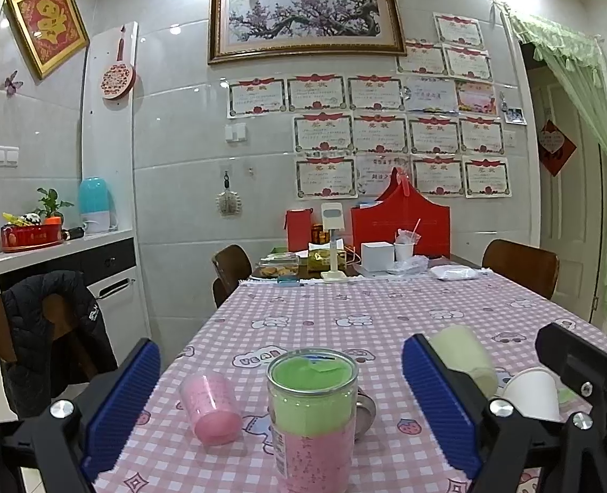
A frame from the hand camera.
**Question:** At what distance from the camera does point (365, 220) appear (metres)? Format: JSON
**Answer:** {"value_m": 1.31}

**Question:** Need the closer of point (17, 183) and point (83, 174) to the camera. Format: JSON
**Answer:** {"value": "point (17, 183)"}

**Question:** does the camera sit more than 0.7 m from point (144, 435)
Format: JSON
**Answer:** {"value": false}

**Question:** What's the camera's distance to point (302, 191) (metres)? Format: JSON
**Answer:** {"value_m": 1.49}

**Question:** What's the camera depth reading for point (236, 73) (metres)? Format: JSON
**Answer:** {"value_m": 1.42}

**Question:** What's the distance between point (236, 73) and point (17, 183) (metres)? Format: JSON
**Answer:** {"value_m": 1.16}

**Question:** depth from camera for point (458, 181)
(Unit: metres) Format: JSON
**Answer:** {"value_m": 1.46}

